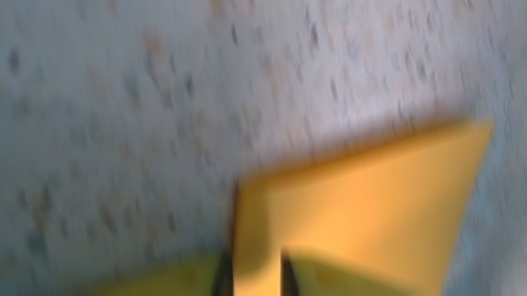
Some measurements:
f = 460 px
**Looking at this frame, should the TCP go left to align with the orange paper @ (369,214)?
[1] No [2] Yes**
[1] No

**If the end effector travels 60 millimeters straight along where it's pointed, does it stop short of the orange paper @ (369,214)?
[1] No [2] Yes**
[1] No

